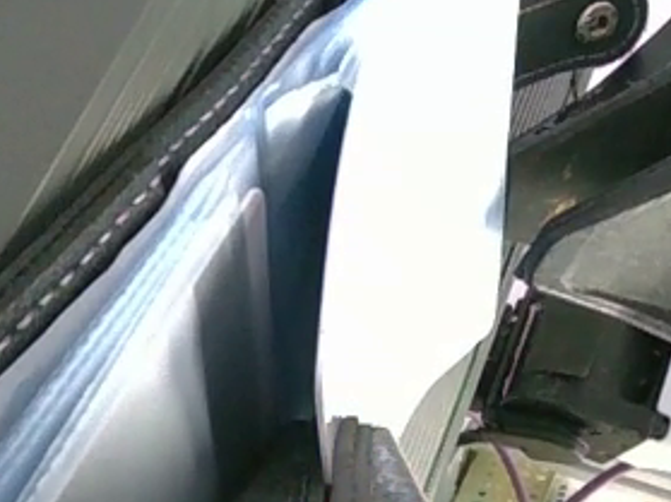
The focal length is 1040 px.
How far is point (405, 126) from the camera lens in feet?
0.474

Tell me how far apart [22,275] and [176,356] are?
1.8 cm

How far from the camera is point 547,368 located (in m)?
0.506

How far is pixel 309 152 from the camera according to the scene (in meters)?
0.121

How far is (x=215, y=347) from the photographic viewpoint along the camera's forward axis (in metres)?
0.108

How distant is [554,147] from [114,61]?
0.452 ft

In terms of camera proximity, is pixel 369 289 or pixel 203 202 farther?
pixel 369 289

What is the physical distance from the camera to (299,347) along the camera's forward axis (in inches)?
5.02

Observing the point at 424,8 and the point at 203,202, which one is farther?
the point at 424,8

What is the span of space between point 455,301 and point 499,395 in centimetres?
35.5

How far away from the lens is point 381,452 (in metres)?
0.124

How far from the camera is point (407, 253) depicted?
154 mm

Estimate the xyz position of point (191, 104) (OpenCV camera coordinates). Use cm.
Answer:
(-1.5, -1.5, 10.9)

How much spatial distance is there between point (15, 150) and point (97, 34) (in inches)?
0.55

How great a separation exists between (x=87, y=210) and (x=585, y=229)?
0.416ft

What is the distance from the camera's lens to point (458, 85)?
0.530 feet

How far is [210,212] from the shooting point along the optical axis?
0.105 metres

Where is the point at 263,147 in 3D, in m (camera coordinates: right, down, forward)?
(-0.008, -0.011, 0.113)

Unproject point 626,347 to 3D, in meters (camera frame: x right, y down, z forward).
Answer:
(0.145, 0.048, 0.511)
